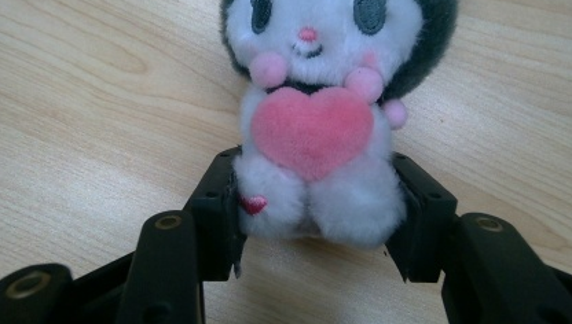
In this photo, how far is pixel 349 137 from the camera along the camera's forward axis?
0.227ft

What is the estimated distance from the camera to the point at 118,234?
0.121m

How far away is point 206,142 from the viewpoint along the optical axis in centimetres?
12.4

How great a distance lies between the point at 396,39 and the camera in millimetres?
71

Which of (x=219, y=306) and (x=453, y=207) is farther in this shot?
(x=219, y=306)

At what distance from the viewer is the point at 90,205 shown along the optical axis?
121 mm

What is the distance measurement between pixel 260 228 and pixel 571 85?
0.148m

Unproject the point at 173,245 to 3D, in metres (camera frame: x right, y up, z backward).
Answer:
(-0.024, -0.018, -0.063)

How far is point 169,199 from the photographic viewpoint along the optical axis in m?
0.123

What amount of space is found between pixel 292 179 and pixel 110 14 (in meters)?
0.115

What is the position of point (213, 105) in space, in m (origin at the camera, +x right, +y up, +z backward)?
(-0.030, 0.024, -0.125)

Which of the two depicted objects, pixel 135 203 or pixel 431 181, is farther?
pixel 135 203

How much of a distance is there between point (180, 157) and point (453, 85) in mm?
120

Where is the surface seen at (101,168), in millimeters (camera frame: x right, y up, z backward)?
(-76, -3, -122)

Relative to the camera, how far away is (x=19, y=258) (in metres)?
0.120

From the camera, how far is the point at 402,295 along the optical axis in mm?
123

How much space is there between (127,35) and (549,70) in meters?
0.183

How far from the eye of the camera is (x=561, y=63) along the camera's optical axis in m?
0.129

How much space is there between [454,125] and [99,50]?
155 mm

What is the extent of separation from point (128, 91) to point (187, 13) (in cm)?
4.2

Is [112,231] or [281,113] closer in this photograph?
[281,113]
